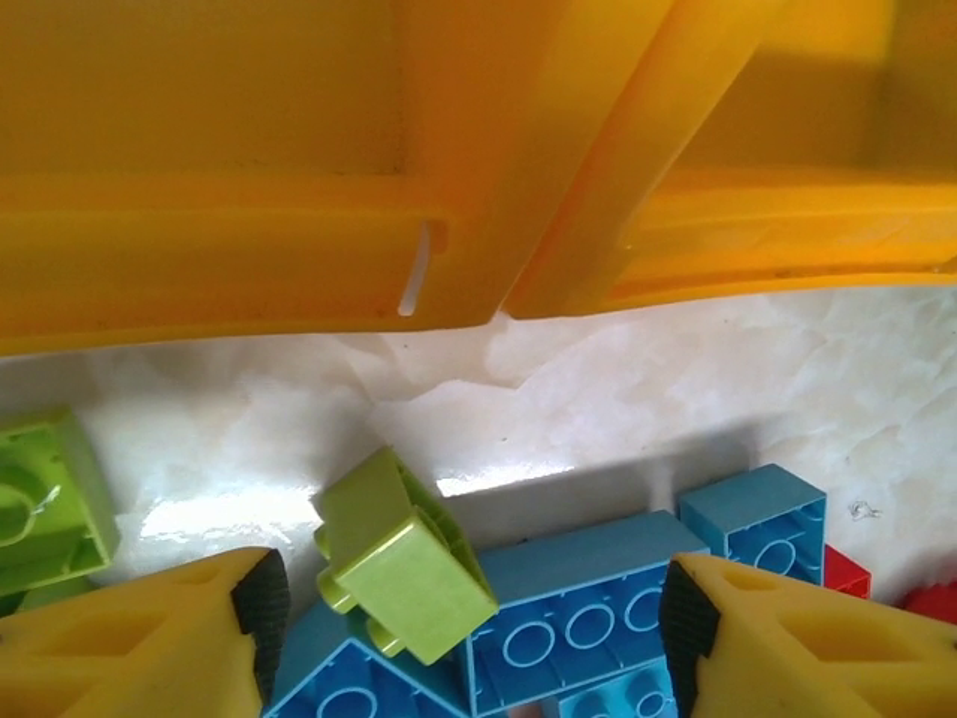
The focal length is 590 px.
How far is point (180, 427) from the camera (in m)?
0.12
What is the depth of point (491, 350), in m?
0.14
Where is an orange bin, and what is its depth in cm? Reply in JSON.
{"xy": [775, 145], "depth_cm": 14.1}
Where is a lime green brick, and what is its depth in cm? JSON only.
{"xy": [404, 564], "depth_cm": 10.9}
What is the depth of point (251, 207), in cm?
7.5
